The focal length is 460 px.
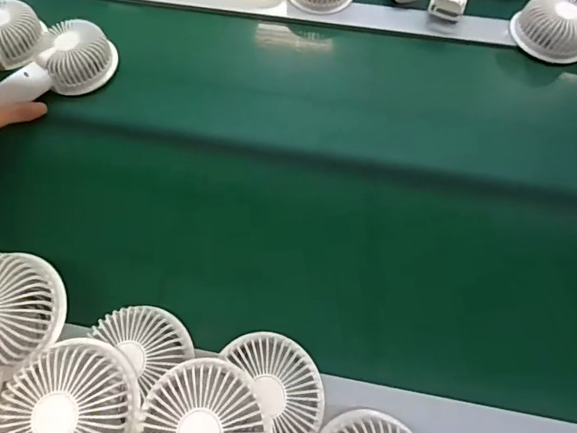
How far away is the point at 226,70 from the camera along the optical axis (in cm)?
55.3

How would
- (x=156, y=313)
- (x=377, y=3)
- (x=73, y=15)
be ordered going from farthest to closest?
(x=377, y=3) → (x=73, y=15) → (x=156, y=313)

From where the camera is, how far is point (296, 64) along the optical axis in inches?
22.22

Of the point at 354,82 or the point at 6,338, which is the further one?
the point at 354,82

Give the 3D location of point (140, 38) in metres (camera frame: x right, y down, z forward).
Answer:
(-0.186, -0.224, 0.528)

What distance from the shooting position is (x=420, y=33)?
562 millimetres

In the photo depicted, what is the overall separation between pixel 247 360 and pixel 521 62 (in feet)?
1.535

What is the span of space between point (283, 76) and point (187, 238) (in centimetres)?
24.7

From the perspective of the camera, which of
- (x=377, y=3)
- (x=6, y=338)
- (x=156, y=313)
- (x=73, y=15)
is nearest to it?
(x=6, y=338)

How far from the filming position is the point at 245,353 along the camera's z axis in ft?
1.173

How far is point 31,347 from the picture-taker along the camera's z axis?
0.321 m

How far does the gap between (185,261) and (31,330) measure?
5.81 inches

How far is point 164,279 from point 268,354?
0.125 metres

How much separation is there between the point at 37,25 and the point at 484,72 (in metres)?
0.534

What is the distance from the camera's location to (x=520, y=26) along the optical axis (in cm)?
56.1

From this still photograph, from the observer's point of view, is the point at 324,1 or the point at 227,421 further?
the point at 324,1

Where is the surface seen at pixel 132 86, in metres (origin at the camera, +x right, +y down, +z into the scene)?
(-0.190, -0.157, 0.516)

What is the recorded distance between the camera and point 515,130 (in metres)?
0.524

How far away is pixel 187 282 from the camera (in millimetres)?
426

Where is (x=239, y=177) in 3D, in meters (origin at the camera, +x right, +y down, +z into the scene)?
(-0.055, -0.044, 0.481)

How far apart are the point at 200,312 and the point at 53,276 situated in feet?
0.427

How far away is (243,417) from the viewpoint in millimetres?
322

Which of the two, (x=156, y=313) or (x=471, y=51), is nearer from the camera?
(x=156, y=313)
